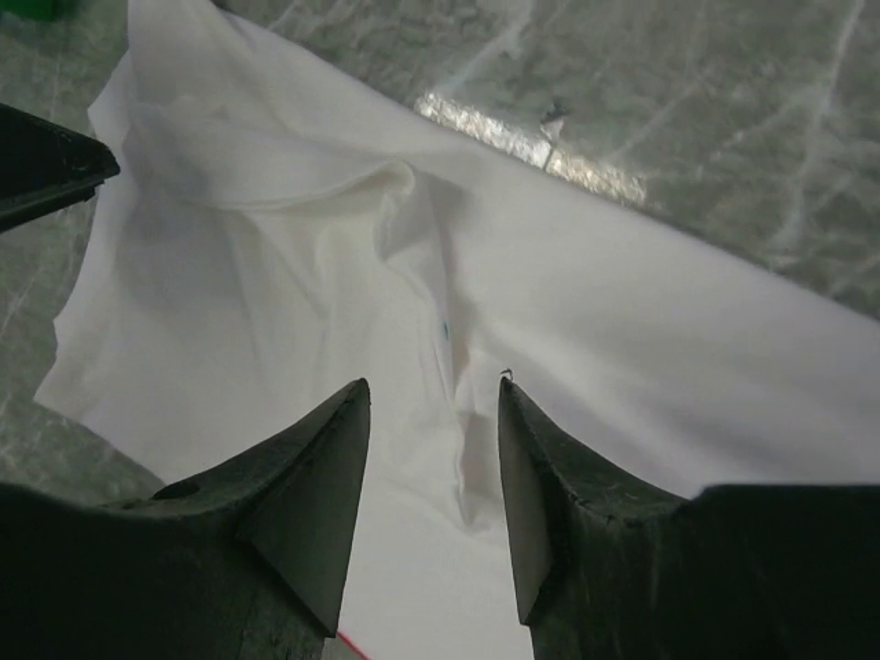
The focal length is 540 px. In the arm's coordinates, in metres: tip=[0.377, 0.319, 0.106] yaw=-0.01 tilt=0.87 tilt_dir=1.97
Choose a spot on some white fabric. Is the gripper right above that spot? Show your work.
White fabric: at (297, 234)
Where the gripper would land: (525, 354)
Gap right in the image ≈ -0.114 m
Gap up in the image ≈ 0.053 m
Image right, in the arm's axes = (cos(yaw), sin(yaw)) = (cos(-0.01), sin(-0.01)) = (1.000, -0.010)
Image up, in the arm's axes = (-sin(yaw), cos(yaw)) = (0.010, 1.000)
Move = gap right × image right + gap up × image up = -0.114 × (1.000, -0.010) + 0.053 × (0.010, 1.000) = (-0.113, 0.054) m
Target = tip + move = (0.377, 0.319) + (-0.113, 0.054) = (0.264, 0.373) m
Distance to move = √((-0.113)² + 0.054²) = 0.125 m
Lined up (within 0.02 m)? 0.125 ≥ 0.02, so no
